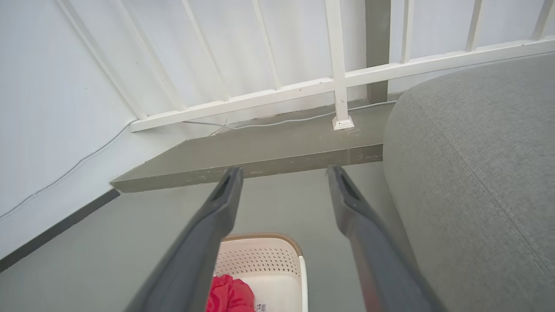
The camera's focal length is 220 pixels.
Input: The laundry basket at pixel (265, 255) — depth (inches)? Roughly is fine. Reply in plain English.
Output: Its depth is about 19 in.
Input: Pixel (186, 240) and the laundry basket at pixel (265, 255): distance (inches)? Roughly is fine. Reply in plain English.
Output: About 18 in, straight-line.
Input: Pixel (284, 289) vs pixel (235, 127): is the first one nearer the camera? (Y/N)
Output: Y
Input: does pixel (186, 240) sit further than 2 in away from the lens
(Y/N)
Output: Y
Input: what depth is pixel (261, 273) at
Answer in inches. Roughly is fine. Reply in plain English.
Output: Maybe 20 in.
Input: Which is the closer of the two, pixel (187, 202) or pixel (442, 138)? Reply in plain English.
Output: Going with pixel (442, 138).
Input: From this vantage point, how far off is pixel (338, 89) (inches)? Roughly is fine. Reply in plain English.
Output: Maybe 28 in.
